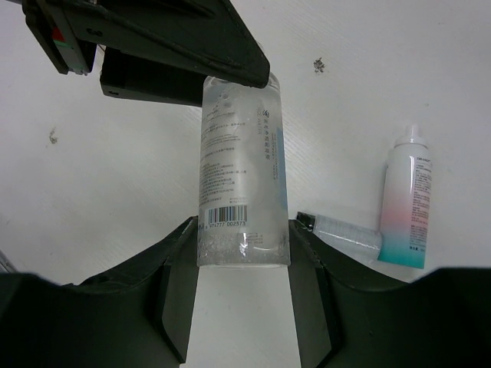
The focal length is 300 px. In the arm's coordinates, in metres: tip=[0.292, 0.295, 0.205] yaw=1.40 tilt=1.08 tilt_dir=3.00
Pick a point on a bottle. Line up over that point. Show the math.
Bottle: pixel (408, 178)
Spot straight below the gripper: (242, 225)
Offset right in the picture ≈ 0.158 m
Offset up in the picture ≈ 0.060 m
Picture right, in the arm's axes = (cos(yaw), sin(yaw)) = (cos(1.40), sin(1.40)) = (0.170, 0.985)
Picture up, in the arm's axes = (-sin(yaw), cos(yaw)) = (-0.985, 0.170)
Move = offset right × picture right + offset up × picture up = 0.158 × (0.170, 0.985) + 0.060 × (-0.985, 0.170) = (-0.032, 0.166) m
Target = tip + move = (0.292, 0.295) + (-0.032, 0.166) = (0.260, 0.461) m
Distance to move = √((-0.032)² + 0.166²) = 0.169 m
Lined up before the move (within 0.02 m)? 0.169 ≥ 0.02, so no
